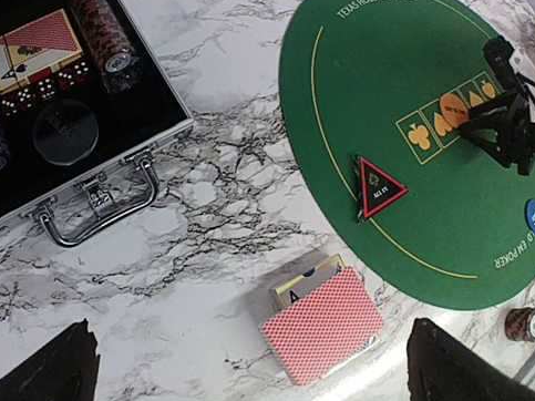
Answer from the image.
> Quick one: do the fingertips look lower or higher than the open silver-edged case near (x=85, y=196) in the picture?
lower
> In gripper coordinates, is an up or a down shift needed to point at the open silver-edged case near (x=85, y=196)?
down
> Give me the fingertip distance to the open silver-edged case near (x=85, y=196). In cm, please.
25.2cm
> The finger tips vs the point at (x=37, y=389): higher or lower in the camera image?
higher
